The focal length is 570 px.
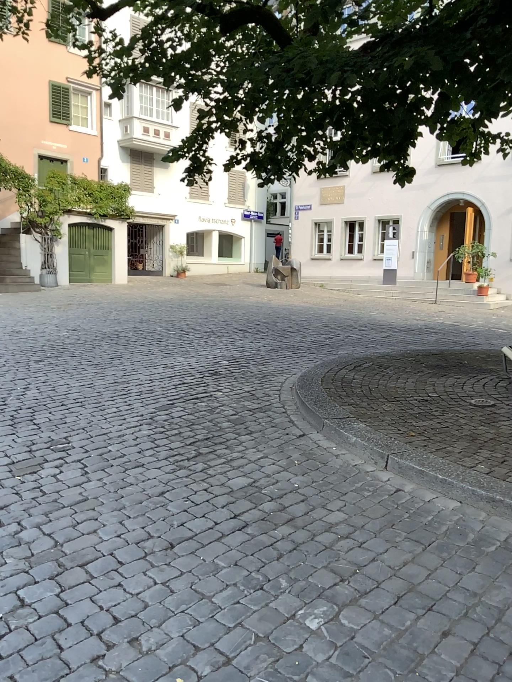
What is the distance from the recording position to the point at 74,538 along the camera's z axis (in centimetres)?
282

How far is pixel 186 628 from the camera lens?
2.17 meters

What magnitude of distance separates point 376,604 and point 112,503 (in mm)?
1582

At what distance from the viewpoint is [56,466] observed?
147 inches

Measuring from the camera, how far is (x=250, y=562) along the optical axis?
8.62 ft

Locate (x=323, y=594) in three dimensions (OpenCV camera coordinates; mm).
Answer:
(277, 1077, 2389)

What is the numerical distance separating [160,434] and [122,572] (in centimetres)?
191

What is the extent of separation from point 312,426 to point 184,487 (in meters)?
1.45

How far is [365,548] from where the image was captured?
2748 millimetres

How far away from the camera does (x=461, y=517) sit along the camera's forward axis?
10.0ft

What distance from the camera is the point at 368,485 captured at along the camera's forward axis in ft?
11.5

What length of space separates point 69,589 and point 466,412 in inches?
137

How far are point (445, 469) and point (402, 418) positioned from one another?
3.38ft

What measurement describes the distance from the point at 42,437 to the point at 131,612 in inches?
92.3

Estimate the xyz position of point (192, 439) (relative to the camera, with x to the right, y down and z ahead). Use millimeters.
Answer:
(-495, 766, 4309)

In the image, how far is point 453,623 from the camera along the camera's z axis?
2219 mm

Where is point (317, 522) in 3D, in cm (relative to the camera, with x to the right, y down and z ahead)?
(32, 98, 302)

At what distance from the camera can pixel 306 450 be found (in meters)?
4.12
